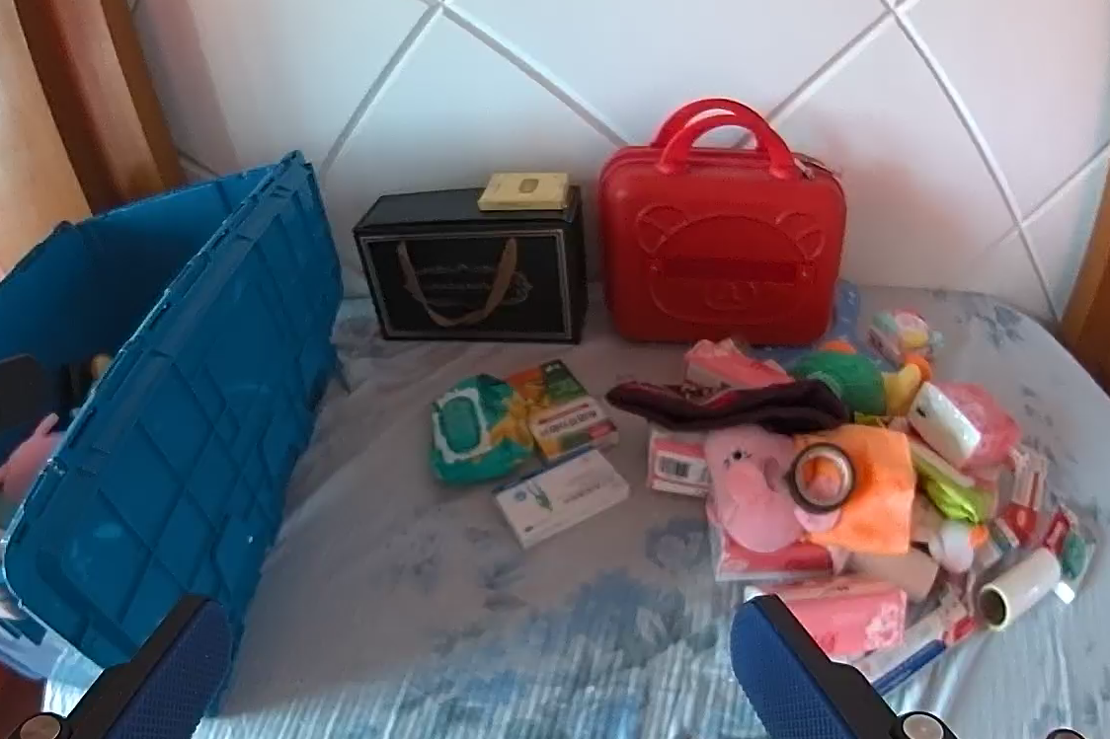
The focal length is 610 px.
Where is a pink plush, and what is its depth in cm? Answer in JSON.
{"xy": [754, 487], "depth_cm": 44.4}
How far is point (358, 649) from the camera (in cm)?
52.2
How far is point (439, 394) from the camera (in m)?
0.745
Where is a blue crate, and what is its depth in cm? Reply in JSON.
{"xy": [190, 416], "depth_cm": 41.1}
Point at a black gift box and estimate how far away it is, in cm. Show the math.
Location: (474, 274)
Endpoints: (469, 188), (472, 341)
Size in the image = √((472 - 469)² + (341 - 188)²) = 153 px
Real size ≈ 20.5 cm
Distance from the camera = focal length × real size / size in the image = 610 × 20.5 / 153 = 81.7 cm
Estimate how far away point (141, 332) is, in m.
0.385
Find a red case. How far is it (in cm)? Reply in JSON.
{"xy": [721, 251], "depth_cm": 63.8}
